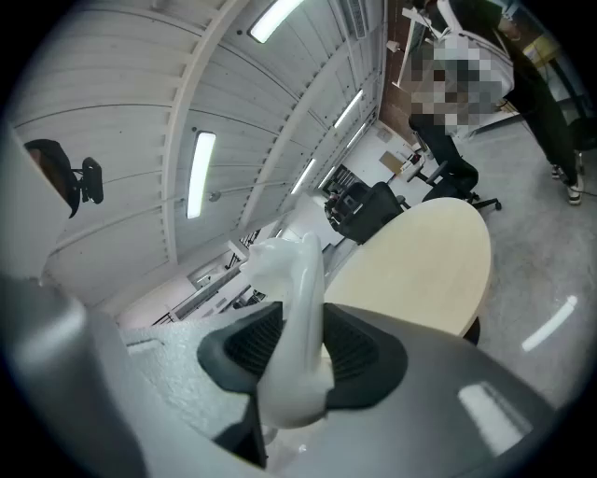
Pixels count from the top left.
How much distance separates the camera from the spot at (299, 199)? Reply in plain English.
The spot at (299, 199) has a depth from the camera of 17.0 ft.
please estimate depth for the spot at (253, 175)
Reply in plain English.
The camera is separated from the spot at (253, 175) by 8.4 ft.
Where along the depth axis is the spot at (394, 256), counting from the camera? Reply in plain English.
The camera sees the spot at (394, 256) at a depth of 1.9 ft.
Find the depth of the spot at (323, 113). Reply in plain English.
The distance between the lens and the spot at (323, 113) is 8.7 ft.
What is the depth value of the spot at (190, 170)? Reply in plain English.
From the viewpoint of this photo, the spot at (190, 170) is 3.6 ft away.
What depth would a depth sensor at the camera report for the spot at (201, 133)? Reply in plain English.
As far as I can tell, the spot at (201, 133) is 3.0 ft from the camera.
